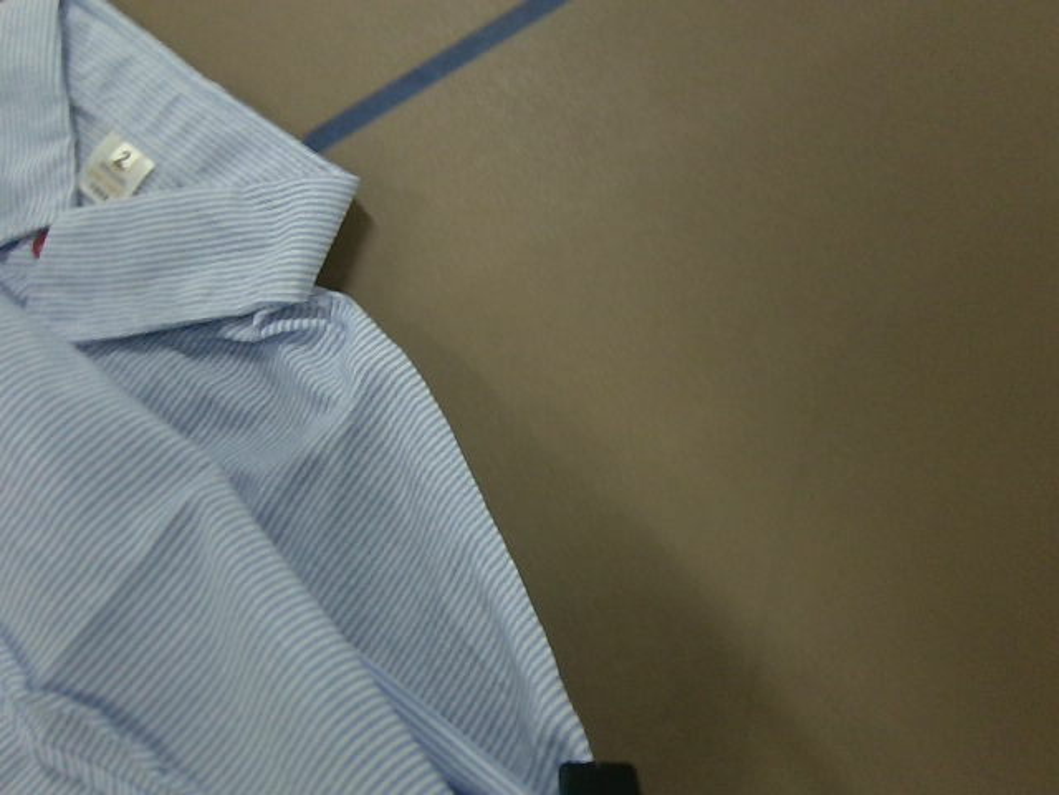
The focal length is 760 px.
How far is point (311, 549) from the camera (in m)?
0.21
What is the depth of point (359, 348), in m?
0.22
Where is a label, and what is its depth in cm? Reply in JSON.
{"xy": [116, 169], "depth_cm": 25.7}
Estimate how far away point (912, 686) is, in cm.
20.4
